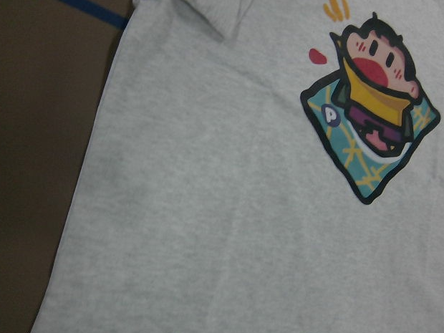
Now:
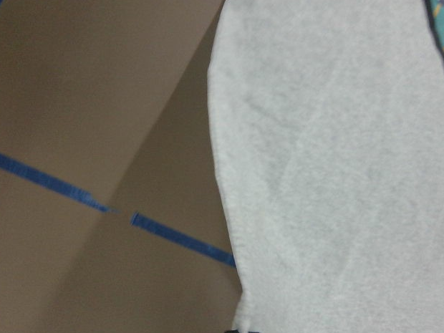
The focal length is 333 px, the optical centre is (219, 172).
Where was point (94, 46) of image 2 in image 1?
out of view
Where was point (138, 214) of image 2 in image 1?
out of view
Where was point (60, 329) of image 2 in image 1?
out of view
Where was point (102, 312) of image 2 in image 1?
out of view
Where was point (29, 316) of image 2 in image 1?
out of view
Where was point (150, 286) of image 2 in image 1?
out of view
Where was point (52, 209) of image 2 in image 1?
out of view
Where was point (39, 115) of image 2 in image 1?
out of view
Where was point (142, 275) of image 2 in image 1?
out of view
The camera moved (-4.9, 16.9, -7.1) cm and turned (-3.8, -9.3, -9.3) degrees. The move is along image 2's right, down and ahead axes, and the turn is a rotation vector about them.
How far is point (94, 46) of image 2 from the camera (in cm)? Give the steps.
Match in image 1: out of view, so can't triangulate
Depth ~ 27.2 cm
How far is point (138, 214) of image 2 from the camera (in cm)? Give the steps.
Match in image 1: out of view, so can't triangulate
Depth ~ 28.3 cm
